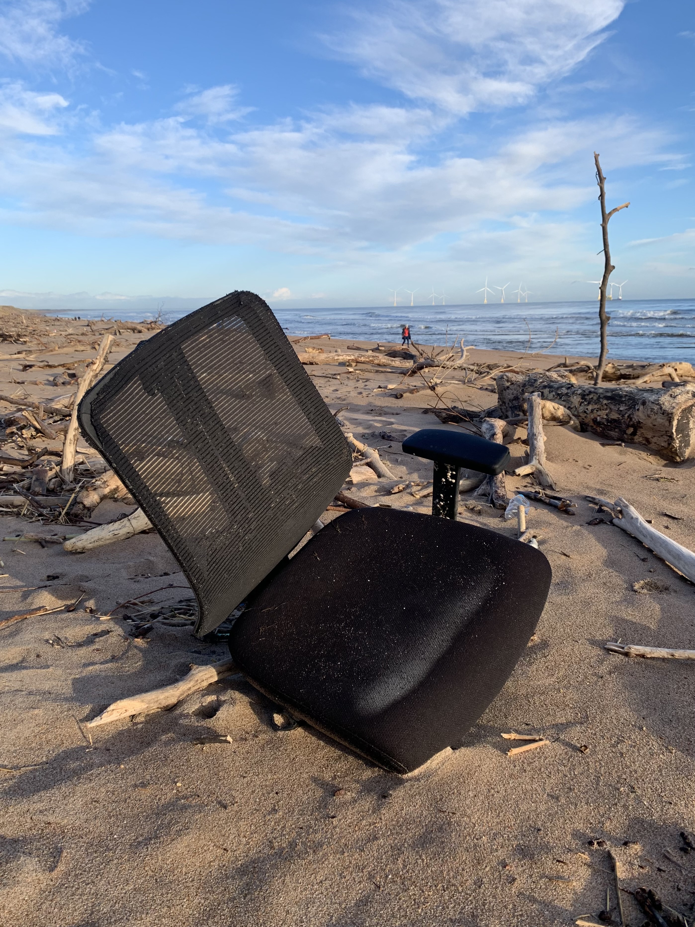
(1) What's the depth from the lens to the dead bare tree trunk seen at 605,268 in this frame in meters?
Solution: 3.935m
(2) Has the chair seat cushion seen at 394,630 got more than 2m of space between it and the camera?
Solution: No
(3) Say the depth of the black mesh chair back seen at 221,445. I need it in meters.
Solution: 1.109m
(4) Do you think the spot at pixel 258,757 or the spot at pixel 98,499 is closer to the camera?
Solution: The spot at pixel 258,757
